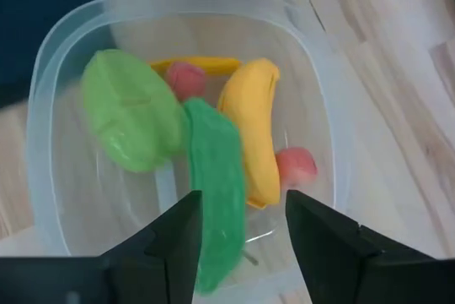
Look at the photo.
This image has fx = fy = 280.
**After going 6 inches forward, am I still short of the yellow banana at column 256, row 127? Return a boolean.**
false

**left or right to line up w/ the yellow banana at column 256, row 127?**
right

